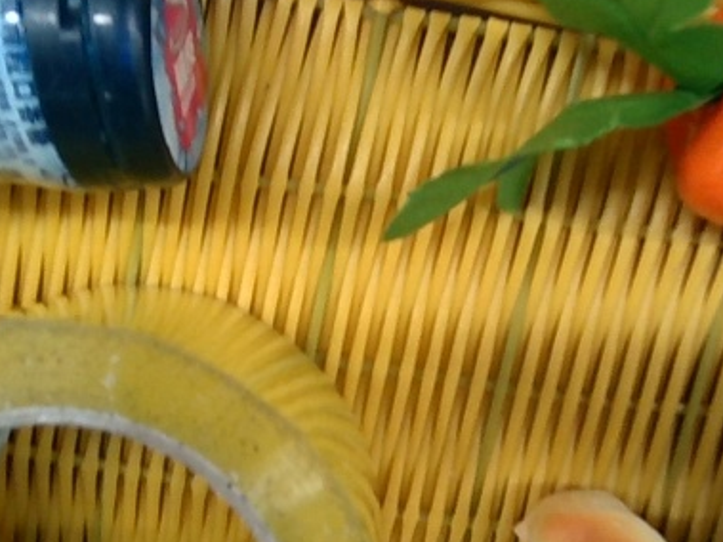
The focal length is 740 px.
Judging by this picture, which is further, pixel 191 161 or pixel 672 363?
pixel 672 363

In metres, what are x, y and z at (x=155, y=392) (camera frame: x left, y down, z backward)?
(0.034, 0.020, -0.119)

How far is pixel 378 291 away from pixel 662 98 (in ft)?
0.226

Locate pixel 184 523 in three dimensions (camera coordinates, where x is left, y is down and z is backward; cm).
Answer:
(4.4, 6.2, -17.6)

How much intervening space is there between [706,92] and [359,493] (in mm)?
101

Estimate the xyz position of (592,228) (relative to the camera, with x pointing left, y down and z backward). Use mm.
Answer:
(-51, -9, -164)

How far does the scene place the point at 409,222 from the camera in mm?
152

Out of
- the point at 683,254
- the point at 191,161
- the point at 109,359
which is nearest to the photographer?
the point at 109,359

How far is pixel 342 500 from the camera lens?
0.401 ft

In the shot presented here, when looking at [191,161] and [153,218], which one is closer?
[191,161]

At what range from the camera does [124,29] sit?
4.50 inches

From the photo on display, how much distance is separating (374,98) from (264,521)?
91 mm

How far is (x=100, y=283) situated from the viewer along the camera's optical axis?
0.555ft

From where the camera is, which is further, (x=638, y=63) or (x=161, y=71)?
(x=638, y=63)

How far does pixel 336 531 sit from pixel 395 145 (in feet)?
0.270

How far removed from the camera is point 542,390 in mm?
167

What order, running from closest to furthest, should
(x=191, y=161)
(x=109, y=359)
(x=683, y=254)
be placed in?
(x=109, y=359)
(x=191, y=161)
(x=683, y=254)

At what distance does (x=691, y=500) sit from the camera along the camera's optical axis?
0.553ft

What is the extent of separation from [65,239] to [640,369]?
0.439 ft

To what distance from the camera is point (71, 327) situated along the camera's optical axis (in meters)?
0.121

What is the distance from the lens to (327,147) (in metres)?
0.166

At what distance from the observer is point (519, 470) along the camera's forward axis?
169mm

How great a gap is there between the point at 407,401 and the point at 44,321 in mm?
83
